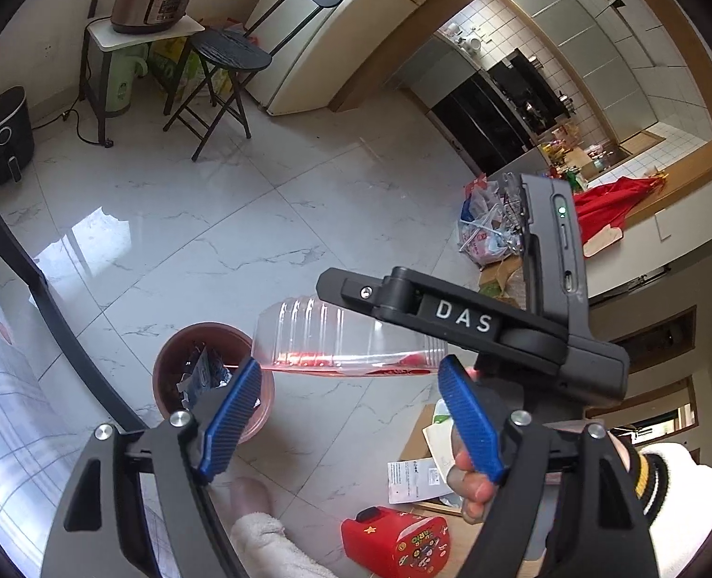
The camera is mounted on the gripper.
| the brown round bin @ column 162, row 361 distance from viewpoint | 45.4 cm |
| depth reading for the surface at column 335, row 515 | 76.7 cm |
| the surface at column 351, row 96 depth estimate | 148.3 cm |
| depth offset the surface at column 396, row 205 relative to the surface at column 395, row 529 | 90.0 cm |
| depth at the surface at column 386, row 523 | 71.3 cm |
